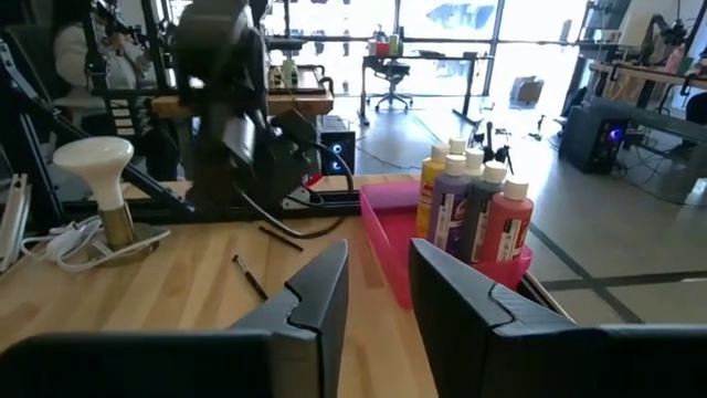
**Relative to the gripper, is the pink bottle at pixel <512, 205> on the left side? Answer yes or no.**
No.

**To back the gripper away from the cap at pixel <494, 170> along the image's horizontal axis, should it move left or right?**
Left.

